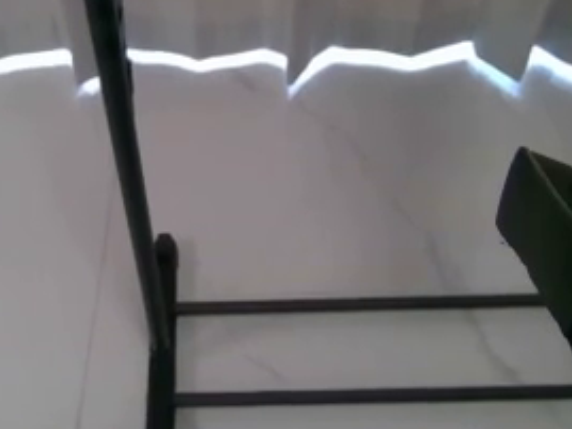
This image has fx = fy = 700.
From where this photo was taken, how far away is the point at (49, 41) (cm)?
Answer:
roughly 127.7 cm
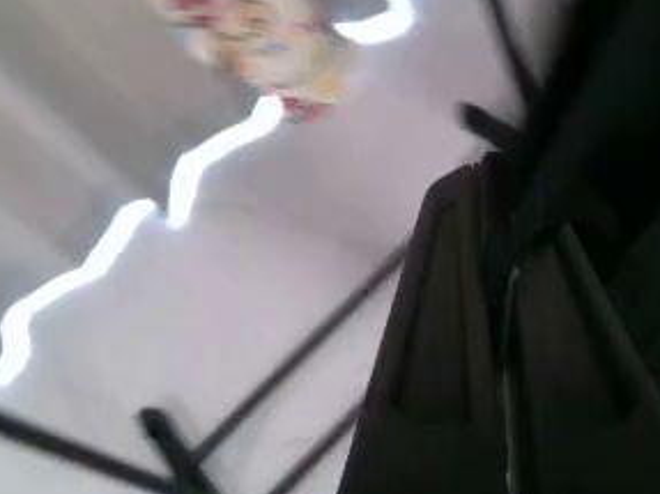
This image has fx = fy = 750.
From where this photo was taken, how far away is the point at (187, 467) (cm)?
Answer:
roughly 112.8 cm
